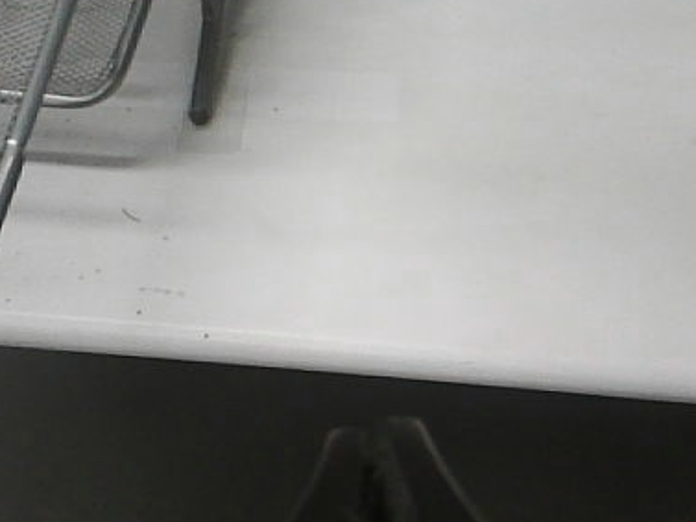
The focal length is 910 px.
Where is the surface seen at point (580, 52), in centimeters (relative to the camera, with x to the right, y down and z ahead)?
(11.9, -10.6, 46.1)

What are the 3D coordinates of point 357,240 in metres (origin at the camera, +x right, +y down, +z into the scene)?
(0.004, -0.009, 0.414)

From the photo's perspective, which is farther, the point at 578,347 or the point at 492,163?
the point at 492,163

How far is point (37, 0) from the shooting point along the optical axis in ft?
1.558

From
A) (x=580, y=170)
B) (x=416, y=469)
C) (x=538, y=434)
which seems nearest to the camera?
(x=416, y=469)

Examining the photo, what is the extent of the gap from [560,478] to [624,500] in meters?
0.074

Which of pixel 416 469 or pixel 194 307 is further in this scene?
pixel 194 307

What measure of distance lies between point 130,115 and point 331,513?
0.386 meters

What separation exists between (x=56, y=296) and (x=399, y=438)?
32.6cm

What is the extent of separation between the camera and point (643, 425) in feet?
3.405

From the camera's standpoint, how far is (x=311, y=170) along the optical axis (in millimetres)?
432

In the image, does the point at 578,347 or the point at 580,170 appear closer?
the point at 578,347

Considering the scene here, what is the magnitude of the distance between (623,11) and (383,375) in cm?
23.5

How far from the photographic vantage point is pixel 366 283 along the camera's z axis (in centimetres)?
40.4

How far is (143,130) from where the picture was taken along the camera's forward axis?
0.445 m

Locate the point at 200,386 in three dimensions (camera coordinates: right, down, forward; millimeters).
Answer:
(-155, 132, 961)

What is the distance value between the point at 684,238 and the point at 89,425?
803mm

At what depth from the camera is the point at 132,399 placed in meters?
0.993

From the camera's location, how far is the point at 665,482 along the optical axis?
103.5 centimetres

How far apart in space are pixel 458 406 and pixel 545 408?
0.129 m

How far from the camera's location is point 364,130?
0.442 m

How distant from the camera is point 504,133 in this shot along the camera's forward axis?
1.440ft

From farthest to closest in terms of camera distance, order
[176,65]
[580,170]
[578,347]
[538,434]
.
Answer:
[538,434] > [176,65] > [580,170] > [578,347]
